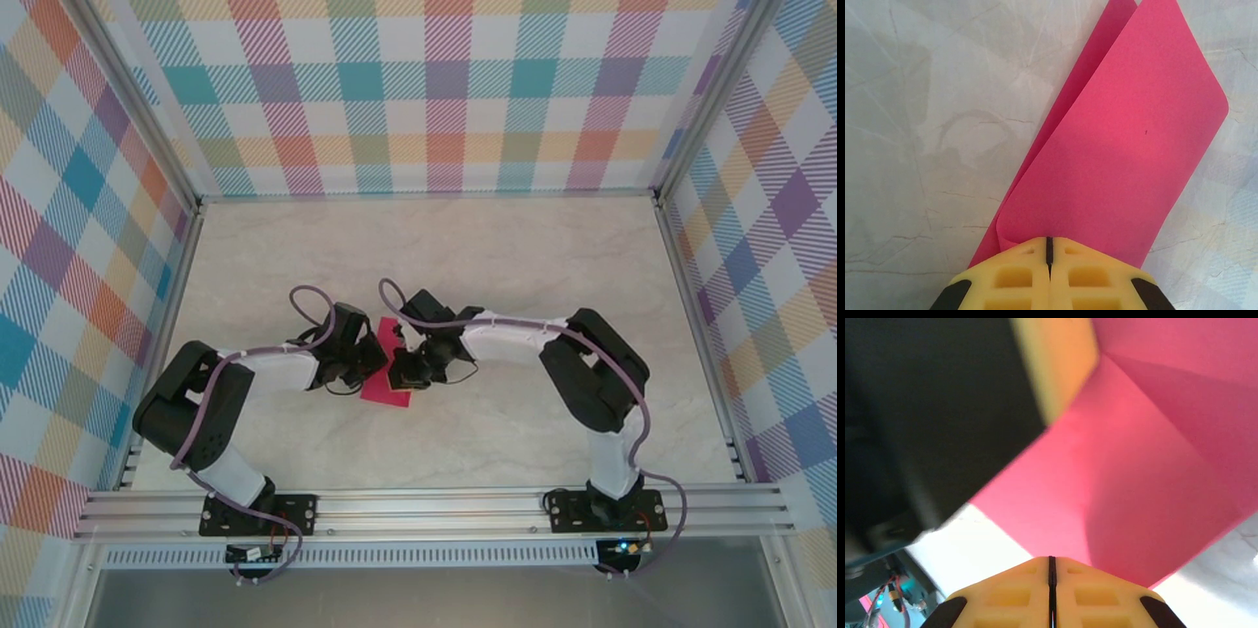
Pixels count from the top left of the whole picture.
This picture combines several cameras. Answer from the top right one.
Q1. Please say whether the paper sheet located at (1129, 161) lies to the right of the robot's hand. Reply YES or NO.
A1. YES

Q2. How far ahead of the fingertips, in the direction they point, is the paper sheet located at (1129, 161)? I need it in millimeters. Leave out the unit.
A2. 28

